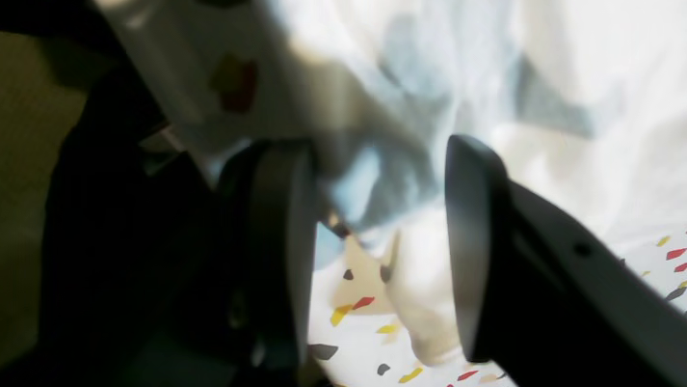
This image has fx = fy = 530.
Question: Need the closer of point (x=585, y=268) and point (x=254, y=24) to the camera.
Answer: Point (x=585, y=268)

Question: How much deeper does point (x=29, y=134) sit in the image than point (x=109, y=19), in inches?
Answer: 32.4 inches

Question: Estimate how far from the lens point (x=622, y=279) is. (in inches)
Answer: 2.7 inches

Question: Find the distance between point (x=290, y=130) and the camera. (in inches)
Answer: 4.7 inches

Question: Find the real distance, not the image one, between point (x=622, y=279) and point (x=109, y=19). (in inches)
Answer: 4.0 inches

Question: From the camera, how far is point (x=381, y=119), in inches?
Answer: 4.6 inches

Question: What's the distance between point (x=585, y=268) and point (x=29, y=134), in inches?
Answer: 40.6 inches

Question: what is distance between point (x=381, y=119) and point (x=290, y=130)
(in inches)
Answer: 0.8 inches

